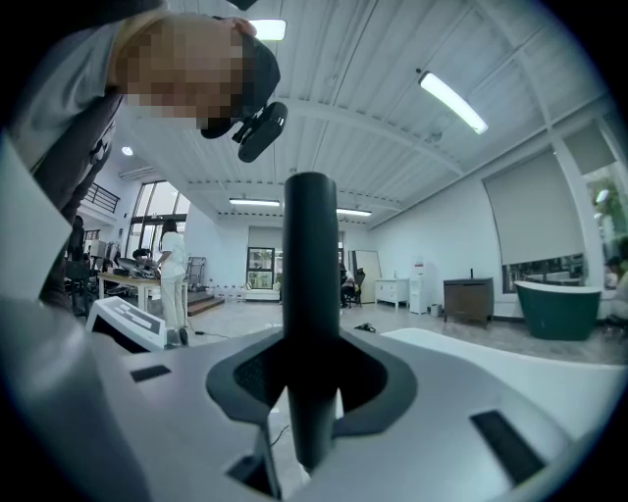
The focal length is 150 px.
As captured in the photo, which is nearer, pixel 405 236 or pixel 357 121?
pixel 357 121

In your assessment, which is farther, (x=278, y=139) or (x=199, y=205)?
(x=199, y=205)

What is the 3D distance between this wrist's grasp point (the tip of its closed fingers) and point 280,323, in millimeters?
2842

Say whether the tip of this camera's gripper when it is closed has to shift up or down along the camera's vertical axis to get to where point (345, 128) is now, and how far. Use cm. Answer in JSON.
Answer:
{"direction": "up", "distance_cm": 179.8}

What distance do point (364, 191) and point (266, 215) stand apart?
3.207 m

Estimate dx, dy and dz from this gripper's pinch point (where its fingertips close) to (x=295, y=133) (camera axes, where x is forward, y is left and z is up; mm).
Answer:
(1695, 279, 1790)

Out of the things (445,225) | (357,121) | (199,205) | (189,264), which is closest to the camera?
(357,121)

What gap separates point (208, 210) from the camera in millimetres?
3808

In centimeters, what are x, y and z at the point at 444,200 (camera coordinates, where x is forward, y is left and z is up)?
(254.6, -283.8, 116.3)

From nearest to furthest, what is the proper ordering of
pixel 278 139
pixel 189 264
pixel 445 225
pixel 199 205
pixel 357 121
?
pixel 357 121, pixel 278 139, pixel 445 225, pixel 199 205, pixel 189 264

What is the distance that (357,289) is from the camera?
407.8cm

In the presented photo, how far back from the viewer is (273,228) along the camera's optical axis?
5029 millimetres

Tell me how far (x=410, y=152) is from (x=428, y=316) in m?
3.098

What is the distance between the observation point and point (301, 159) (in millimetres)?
2345

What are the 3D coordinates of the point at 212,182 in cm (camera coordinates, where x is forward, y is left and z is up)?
(277.1, 232.5, 159.5)

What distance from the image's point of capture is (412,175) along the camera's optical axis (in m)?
2.557

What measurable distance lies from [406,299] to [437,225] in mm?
1996

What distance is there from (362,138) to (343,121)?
58.6 cm

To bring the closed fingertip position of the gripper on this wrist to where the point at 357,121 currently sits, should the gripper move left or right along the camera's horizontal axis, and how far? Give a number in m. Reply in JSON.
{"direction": "right", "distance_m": 0.512}

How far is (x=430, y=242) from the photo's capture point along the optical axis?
2967 mm

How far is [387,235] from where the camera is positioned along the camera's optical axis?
446.2 centimetres

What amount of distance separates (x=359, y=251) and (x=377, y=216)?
4.404 ft

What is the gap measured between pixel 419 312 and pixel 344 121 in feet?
11.993

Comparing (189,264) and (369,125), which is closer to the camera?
(369,125)

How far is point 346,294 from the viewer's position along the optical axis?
4041 mm

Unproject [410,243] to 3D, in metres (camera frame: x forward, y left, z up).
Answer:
(3.545, -2.520, 0.260)

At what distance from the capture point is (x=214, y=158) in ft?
6.850
